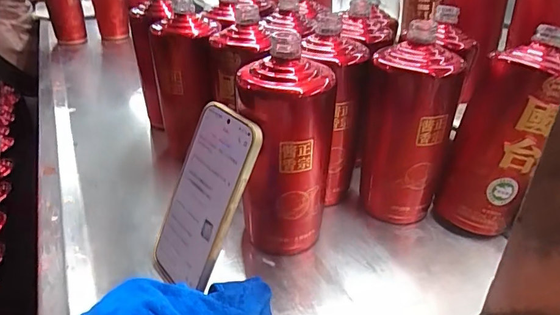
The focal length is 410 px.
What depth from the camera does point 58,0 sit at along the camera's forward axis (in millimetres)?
937

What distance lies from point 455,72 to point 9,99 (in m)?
1.204

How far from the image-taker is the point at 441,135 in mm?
383

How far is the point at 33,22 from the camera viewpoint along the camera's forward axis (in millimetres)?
1155

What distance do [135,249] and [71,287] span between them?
6.8cm

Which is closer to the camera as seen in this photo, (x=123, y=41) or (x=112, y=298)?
(x=112, y=298)

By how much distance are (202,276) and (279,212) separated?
86mm

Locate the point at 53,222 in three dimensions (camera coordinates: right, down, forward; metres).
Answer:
(-0.233, 0.067, 0.427)

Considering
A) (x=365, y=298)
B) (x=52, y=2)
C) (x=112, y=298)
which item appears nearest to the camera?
(x=112, y=298)

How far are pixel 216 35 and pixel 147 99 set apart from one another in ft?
0.720

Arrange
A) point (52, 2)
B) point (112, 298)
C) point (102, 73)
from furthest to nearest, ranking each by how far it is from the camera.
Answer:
point (102, 73) → point (52, 2) → point (112, 298)

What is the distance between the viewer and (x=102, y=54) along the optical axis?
3.541 feet

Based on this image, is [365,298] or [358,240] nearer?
[365,298]

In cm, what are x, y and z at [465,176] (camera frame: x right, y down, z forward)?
(17.8, 1.8, 39.8)

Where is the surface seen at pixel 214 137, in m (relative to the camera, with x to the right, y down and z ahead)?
(-0.055, -0.017, 0.347)

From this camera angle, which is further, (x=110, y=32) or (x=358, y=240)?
(x=110, y=32)

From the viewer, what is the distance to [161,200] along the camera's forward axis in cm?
45.9

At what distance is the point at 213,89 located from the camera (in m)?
0.446

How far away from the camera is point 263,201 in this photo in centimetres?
37.4

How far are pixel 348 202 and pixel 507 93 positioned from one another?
0.195 meters

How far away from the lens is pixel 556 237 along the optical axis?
0.179 metres

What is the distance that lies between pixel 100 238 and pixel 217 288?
167 millimetres

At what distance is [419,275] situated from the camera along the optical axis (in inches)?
14.85
